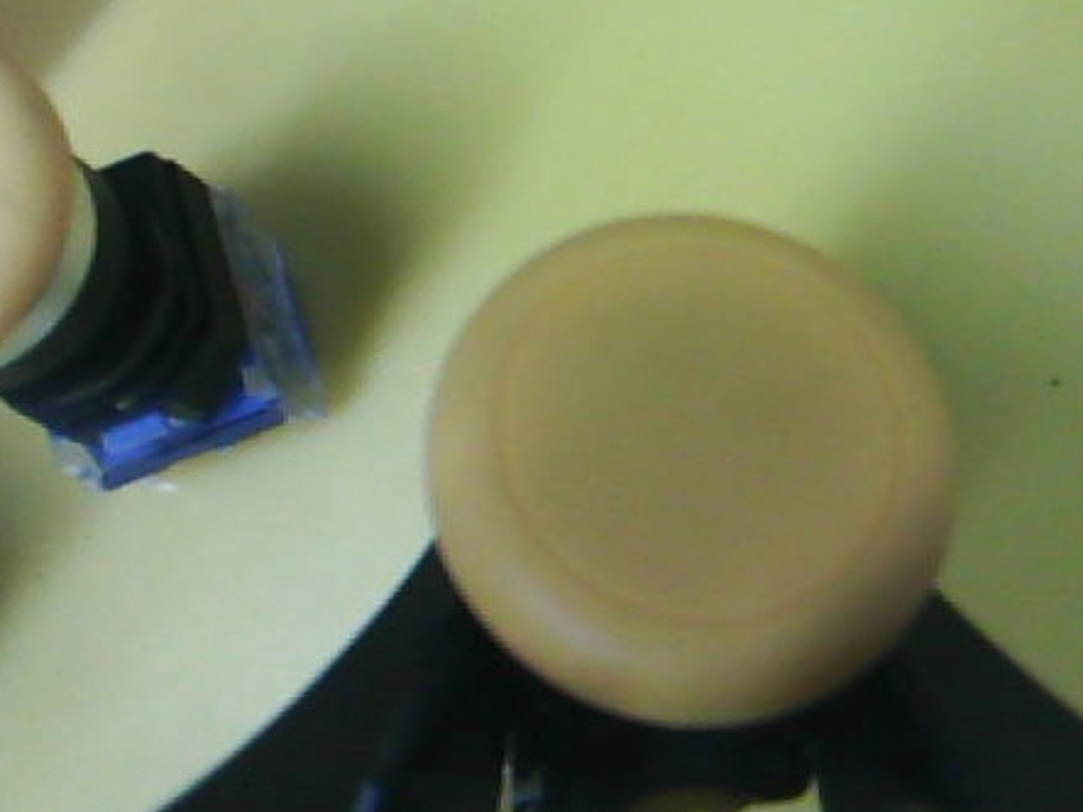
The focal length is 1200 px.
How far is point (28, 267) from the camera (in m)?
0.115
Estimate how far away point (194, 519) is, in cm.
18.0
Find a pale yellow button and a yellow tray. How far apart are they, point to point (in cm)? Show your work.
Pale yellow button: pixel (693, 434), depth ≈ 7.6 cm
Yellow tray: pixel (1035, 13), depth ≈ 18.8 cm
Gap in the image plane ≈ 7.7 cm
Depth gap = 18.8 - 7.6 = 11.2 cm
Total distance = √(gap in the image plane² + depth gap²) = √(7.7² + 11.2²) = 13.6 cm
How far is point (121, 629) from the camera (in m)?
0.177
